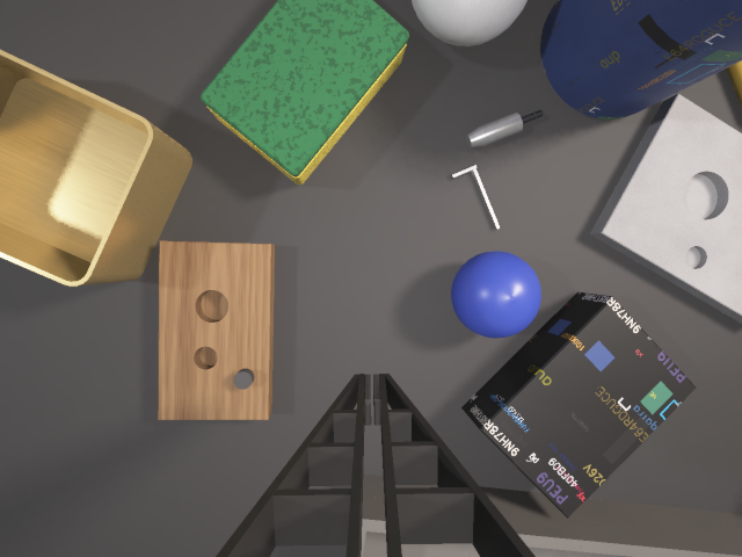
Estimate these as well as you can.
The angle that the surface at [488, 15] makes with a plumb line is 27 degrees.
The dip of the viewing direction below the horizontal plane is 85 degrees.
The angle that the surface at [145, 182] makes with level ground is 90 degrees.
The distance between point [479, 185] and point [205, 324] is 0.157m.
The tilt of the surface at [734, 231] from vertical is 90 degrees.
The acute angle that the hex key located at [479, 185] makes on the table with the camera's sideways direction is 67 degrees.
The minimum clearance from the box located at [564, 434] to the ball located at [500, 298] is 0.017m.
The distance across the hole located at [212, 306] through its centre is 0.016m.
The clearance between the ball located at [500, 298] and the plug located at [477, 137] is 0.056m.
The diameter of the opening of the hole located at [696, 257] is 0.012m.
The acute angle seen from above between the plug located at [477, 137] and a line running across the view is 22 degrees.
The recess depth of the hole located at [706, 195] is 0.007m.
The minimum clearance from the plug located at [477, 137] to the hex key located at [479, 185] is 0.009m.
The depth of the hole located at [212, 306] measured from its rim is 0.010m.
